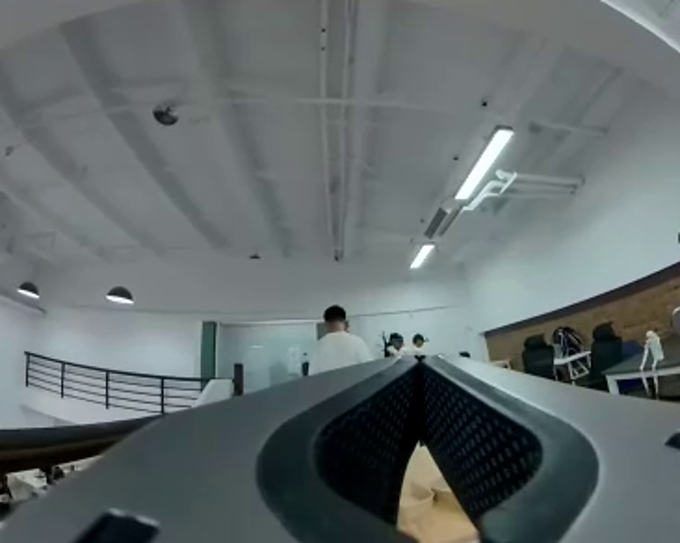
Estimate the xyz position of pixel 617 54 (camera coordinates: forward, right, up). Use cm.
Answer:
(51.7, 102.9, 82.2)

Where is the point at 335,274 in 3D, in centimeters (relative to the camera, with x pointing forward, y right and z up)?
(599.8, -10.1, -6.1)

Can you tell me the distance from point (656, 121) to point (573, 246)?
1.753 metres

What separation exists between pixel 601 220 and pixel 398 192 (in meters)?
2.636

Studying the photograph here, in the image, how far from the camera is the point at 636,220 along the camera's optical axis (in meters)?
1.681

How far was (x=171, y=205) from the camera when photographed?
413.8 cm

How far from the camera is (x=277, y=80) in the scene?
218.0 centimetres

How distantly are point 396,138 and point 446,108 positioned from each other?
28.30 inches

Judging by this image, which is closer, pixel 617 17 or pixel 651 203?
pixel 617 17

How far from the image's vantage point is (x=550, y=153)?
2340mm

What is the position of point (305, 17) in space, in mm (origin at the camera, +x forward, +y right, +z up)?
(1601, -377, 1818)

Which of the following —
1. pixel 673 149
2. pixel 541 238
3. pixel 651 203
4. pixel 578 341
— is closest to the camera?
pixel 673 149

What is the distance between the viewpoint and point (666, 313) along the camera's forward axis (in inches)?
59.63

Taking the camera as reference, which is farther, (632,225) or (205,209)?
(205,209)

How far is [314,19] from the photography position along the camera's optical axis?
1610mm

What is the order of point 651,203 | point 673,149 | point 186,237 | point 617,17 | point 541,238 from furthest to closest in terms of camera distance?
point 186,237
point 541,238
point 651,203
point 673,149
point 617,17

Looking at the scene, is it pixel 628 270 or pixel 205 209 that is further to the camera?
pixel 205 209

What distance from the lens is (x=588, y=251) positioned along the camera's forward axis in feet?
7.832

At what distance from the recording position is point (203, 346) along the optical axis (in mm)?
6027

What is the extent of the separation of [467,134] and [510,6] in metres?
2.326

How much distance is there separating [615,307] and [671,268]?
0.824m

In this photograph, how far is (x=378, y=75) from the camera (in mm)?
1996

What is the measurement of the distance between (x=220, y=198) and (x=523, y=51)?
419.3cm
